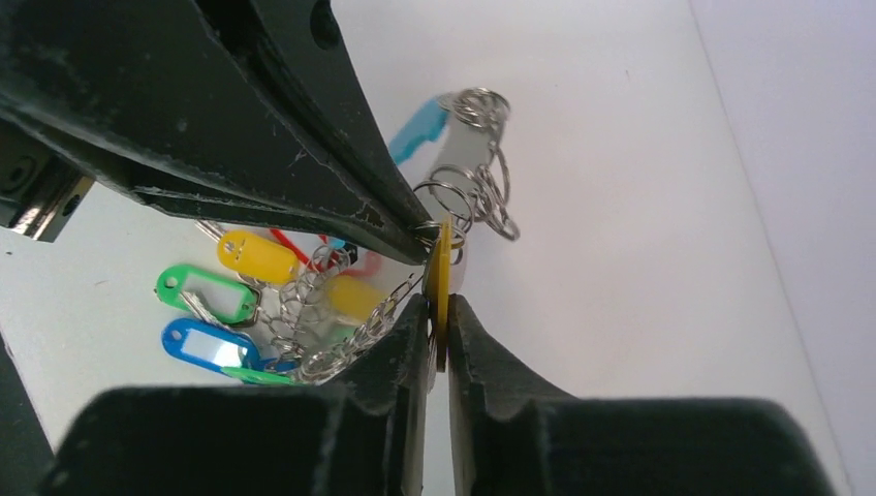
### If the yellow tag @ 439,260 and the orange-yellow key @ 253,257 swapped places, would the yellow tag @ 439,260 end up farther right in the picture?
no

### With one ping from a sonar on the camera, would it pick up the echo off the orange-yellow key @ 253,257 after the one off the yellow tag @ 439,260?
yes

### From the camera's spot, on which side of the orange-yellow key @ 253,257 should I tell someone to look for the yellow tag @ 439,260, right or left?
right

